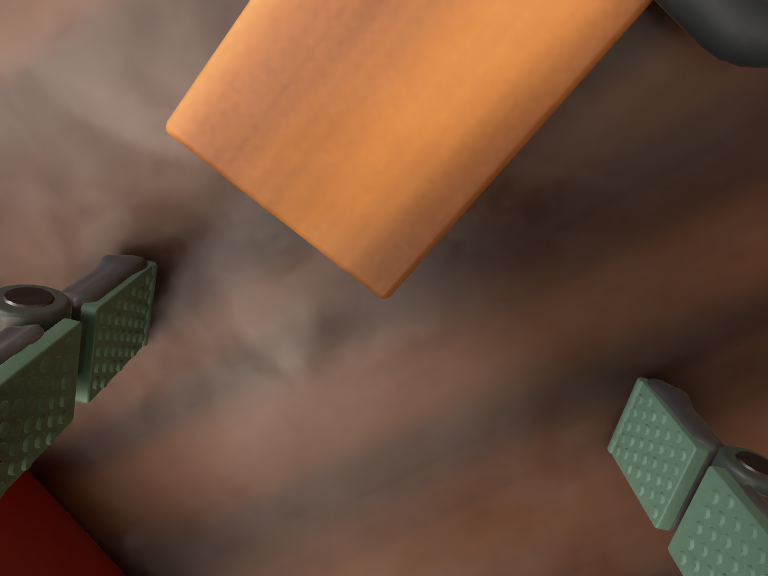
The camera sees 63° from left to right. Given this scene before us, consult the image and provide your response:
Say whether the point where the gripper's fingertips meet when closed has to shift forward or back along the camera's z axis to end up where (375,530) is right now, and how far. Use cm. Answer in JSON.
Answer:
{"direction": "forward", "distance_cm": 2.3}

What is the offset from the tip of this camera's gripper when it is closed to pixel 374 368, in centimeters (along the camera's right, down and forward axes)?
(-0.5, 0.2, 0.4)

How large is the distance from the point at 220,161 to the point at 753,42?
104 mm

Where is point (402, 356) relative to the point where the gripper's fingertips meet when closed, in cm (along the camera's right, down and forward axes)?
(0.3, -0.2, 0.2)

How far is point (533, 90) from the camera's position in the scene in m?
0.125

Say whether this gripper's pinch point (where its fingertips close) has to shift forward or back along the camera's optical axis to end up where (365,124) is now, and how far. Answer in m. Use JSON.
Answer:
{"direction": "back", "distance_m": 0.044}

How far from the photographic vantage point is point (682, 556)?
0.137m

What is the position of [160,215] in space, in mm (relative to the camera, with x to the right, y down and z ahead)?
(-57, -19, 161)

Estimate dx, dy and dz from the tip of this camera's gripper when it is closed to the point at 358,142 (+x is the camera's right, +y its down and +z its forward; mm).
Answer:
(-8, -50, -43)

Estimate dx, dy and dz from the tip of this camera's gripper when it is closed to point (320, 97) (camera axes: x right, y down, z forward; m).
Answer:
(-0.015, -0.059, -0.045)

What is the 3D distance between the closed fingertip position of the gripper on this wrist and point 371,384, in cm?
1.1

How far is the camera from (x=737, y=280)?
16.5cm

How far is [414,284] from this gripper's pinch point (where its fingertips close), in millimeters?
23

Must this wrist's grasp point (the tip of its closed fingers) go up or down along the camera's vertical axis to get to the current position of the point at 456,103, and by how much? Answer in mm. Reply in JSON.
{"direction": "up", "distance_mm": 58}

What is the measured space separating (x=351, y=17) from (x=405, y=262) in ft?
0.166

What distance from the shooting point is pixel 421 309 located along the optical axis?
6.64 inches

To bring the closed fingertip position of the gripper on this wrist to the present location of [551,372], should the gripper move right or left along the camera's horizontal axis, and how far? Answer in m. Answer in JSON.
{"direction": "right", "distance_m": 0.044}

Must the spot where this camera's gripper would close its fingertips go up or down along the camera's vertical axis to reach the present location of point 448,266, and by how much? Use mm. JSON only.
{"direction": "up", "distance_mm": 26}

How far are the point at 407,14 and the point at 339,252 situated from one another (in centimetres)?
5.0

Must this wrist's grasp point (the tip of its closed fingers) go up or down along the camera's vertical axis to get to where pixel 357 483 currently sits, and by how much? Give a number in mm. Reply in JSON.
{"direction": "down", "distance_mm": 38}
